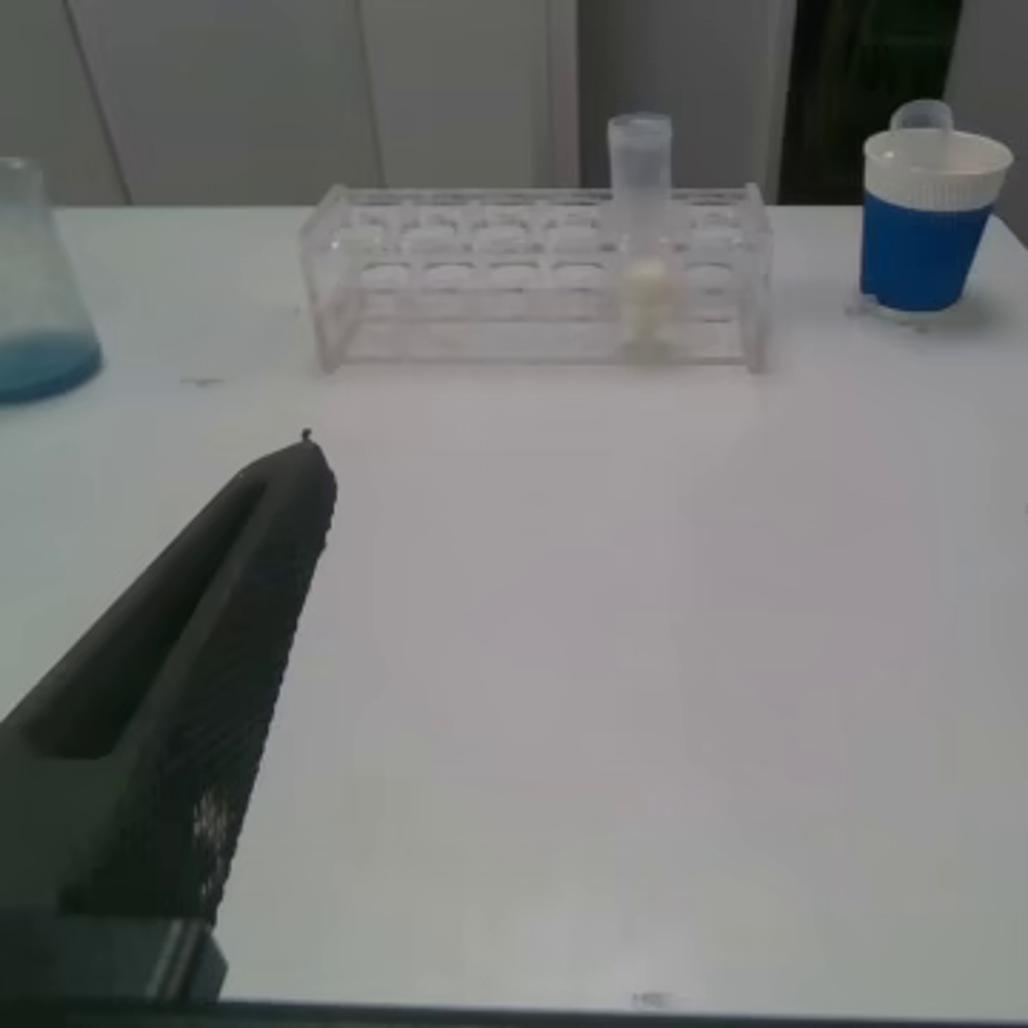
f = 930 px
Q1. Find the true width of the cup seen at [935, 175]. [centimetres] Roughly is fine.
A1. 7 centimetres

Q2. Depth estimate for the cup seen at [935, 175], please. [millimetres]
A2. 479 millimetres

